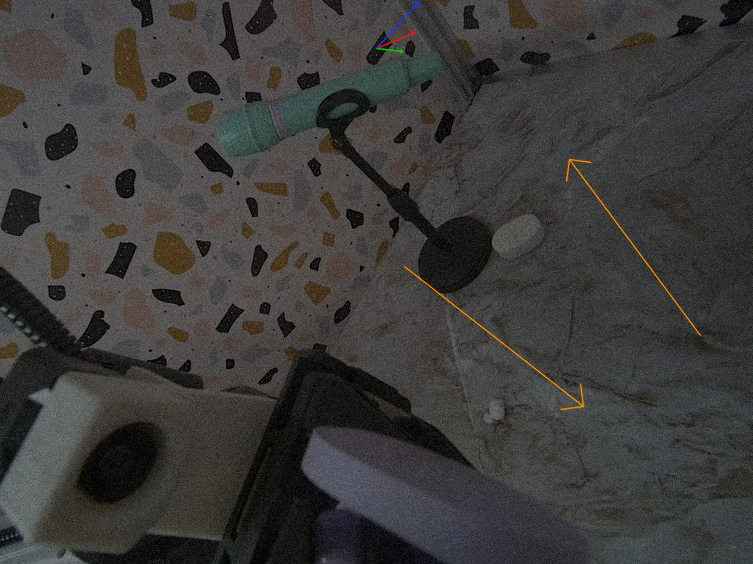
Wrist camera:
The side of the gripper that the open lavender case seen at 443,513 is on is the right.
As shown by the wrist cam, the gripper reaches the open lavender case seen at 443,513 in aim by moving up.
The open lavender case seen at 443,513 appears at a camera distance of 2.4 inches.
